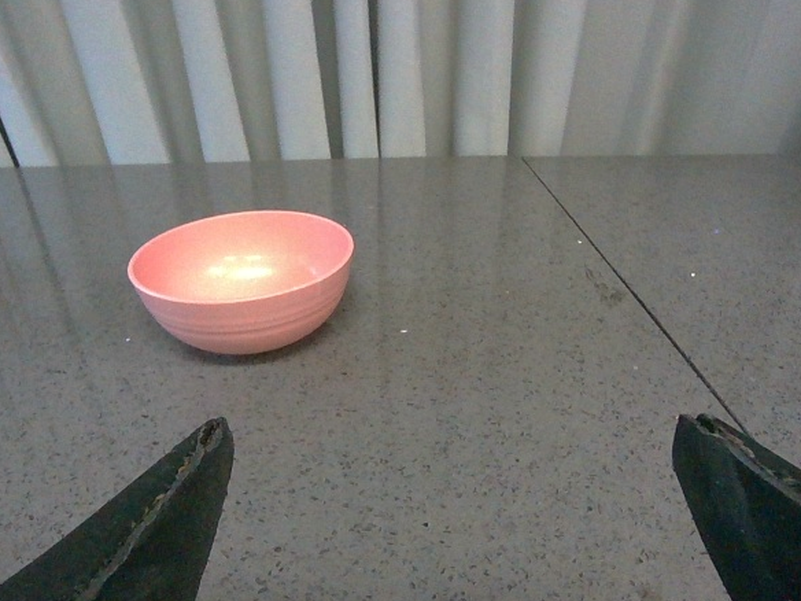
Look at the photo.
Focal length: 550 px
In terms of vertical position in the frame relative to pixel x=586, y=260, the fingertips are further down.
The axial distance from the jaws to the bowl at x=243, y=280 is 280 millimetres.
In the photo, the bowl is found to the left of the gripper.
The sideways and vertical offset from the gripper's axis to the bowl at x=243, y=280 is 118 millimetres to the left and 114 millimetres down.
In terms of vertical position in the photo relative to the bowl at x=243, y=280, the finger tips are further down.
